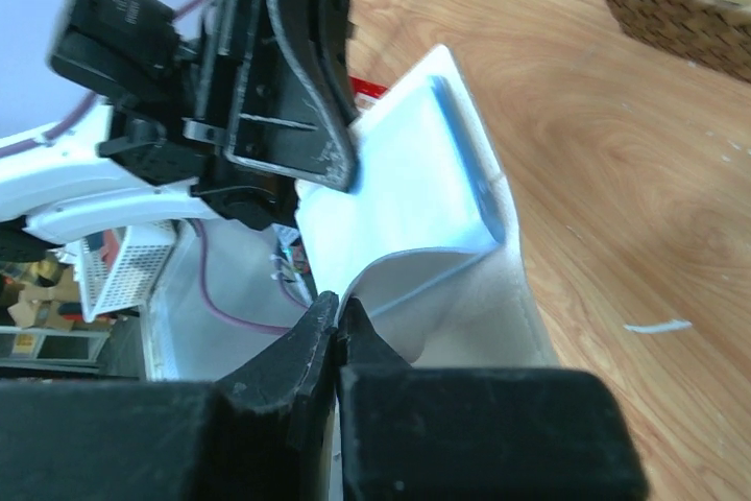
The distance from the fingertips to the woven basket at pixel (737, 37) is 22.6 centimeters.
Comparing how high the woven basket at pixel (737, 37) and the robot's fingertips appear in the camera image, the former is higher.
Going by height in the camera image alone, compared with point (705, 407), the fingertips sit higher.
